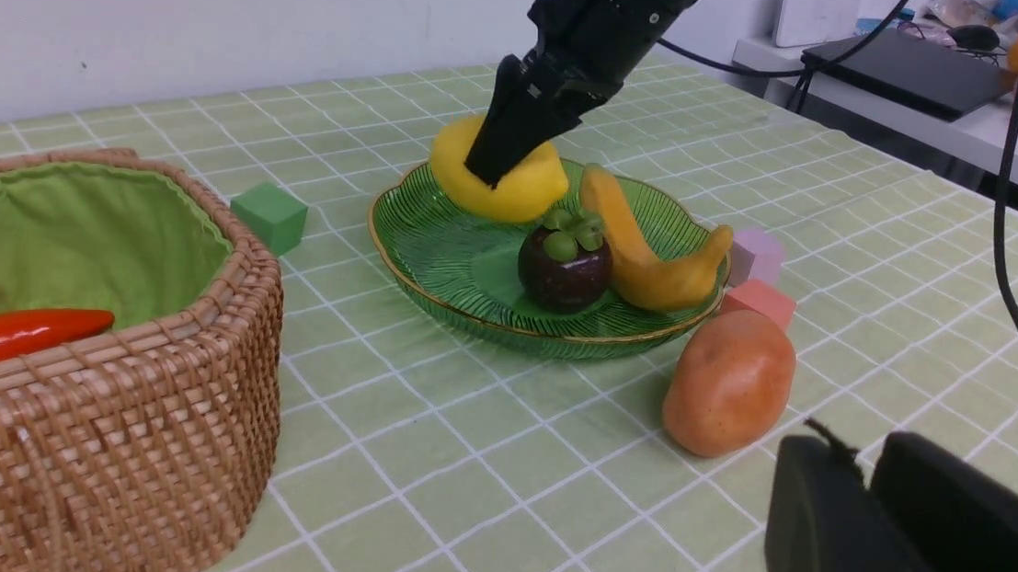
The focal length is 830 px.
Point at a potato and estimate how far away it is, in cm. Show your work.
Position in the image: (730, 382)
Edge pixels: (678, 361), (784, 409)
Apparent span = sqrt((784 - 678)^2 + (409 - 361)^2) = 116 px
True span: about 6.0 cm
Distance = focal length * true span / apparent span = 830 * 6.0 / 116 = 42.9 cm
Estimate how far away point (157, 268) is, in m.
0.403
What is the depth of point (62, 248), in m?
0.401
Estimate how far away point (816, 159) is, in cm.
89.9
